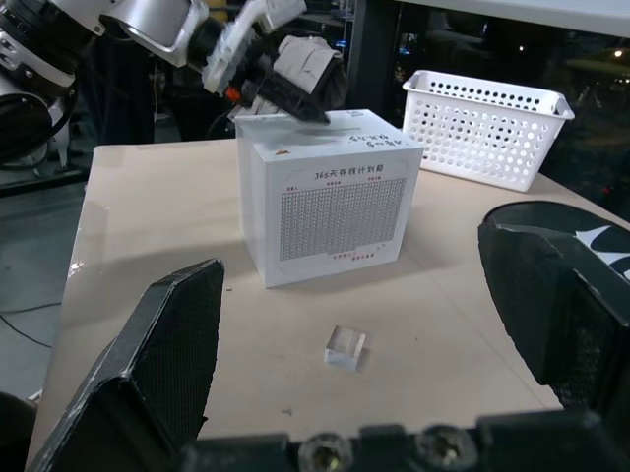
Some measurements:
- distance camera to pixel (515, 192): 67.7 cm
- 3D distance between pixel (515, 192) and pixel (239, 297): 53.1 cm
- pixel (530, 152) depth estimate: 59.2 cm
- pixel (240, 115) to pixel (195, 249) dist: 16.2 cm
